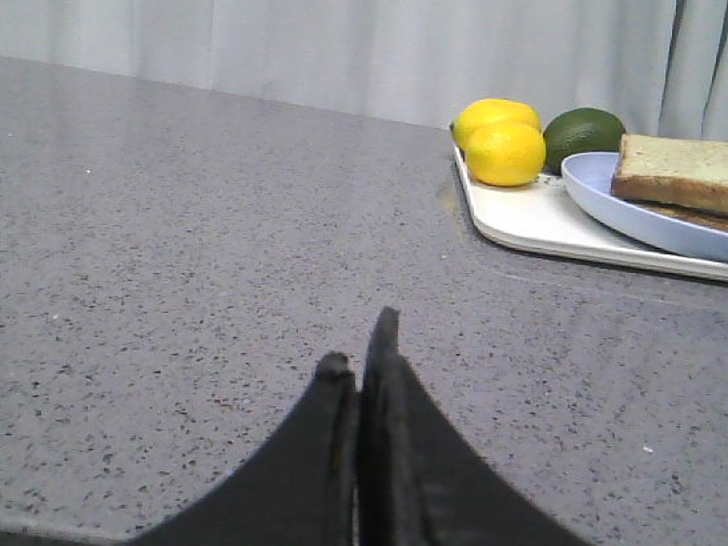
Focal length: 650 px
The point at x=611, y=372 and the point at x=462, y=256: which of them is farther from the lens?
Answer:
The point at x=462, y=256.
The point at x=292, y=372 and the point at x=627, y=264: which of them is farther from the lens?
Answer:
The point at x=627, y=264.
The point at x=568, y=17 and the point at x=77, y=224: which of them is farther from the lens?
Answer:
The point at x=568, y=17.
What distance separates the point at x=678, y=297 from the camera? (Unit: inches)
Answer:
Approximately 15.9 inches.
